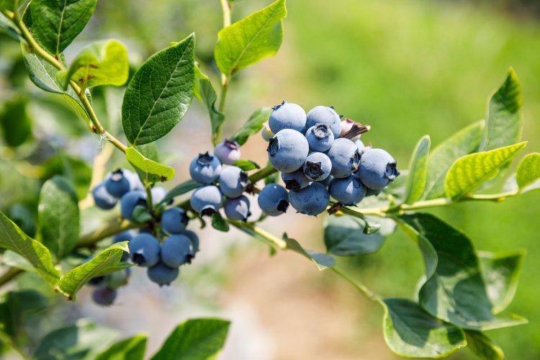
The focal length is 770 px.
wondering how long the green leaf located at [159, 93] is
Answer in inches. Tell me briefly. Roughly 1.9 inches.
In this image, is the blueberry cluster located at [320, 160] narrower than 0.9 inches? No
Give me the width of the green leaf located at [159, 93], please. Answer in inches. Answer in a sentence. That'd be about 1.0 inches.
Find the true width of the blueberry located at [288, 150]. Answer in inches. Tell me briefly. 0.6 inches or so.
